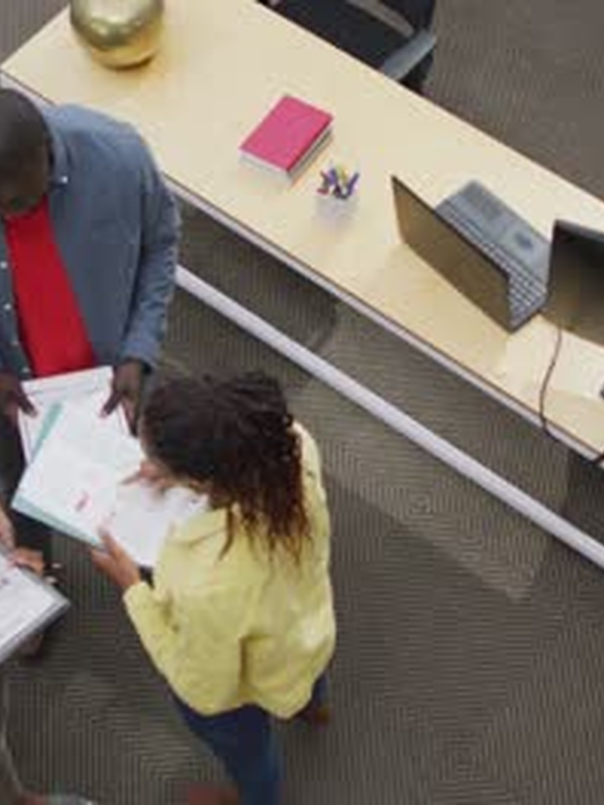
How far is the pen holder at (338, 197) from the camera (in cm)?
341.6
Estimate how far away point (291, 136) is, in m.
3.50
